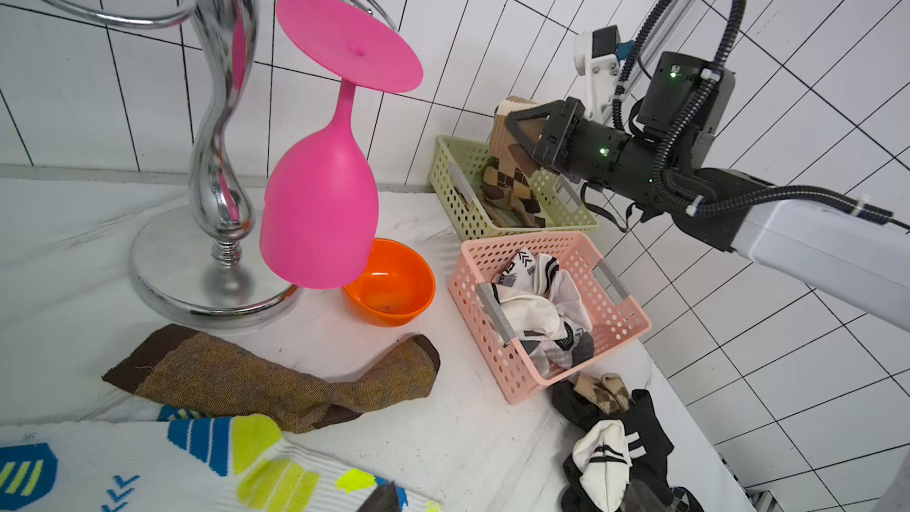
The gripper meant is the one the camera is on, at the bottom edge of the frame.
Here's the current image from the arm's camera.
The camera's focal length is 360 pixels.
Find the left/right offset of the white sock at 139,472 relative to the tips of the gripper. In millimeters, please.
254 to the left
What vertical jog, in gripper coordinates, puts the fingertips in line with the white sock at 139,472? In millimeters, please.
129 down
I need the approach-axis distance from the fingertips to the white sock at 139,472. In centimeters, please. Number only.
10.9
